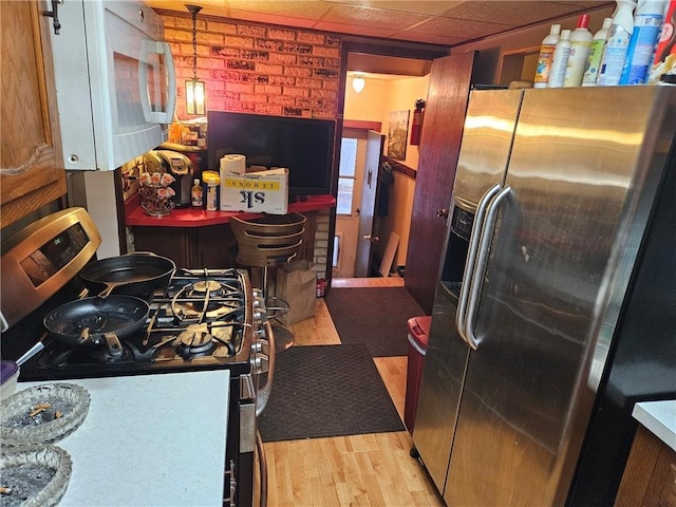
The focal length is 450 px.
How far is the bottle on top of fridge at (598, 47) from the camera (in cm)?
132.4
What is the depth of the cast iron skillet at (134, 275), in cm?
163.7
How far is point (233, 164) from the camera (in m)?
2.988
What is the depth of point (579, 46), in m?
1.386
